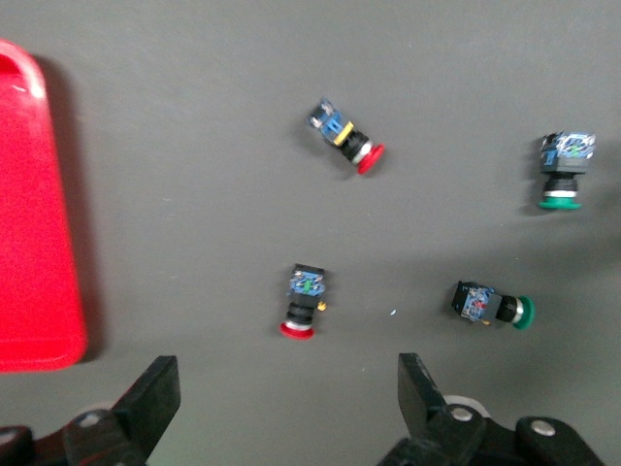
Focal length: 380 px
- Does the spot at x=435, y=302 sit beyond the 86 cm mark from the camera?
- no
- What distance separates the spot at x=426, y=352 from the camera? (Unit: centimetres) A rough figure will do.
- I'd say 45 cm.
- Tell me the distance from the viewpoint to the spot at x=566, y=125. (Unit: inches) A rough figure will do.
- Close to 16 in.
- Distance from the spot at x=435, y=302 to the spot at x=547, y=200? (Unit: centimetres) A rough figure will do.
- Roughly 16 cm.
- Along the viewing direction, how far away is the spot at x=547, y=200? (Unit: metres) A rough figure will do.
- 0.40 m or so.
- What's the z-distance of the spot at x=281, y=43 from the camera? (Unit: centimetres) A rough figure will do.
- Approximately 37 cm.
